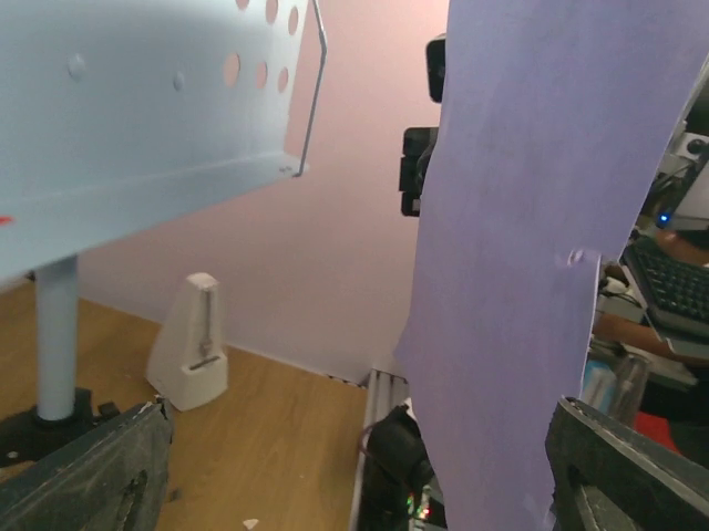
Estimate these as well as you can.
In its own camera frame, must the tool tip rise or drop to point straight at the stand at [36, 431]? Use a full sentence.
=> For the jaws to point directly at the stand at [36, 431], the camera frame direction is down.
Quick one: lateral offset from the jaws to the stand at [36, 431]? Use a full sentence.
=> The side offset from the fingertips to the stand at [36, 431] works out to 19.5 cm left.
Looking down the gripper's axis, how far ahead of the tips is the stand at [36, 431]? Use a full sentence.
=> The gripper's remaining advance to be level with the stand at [36, 431] is 12.4 cm.
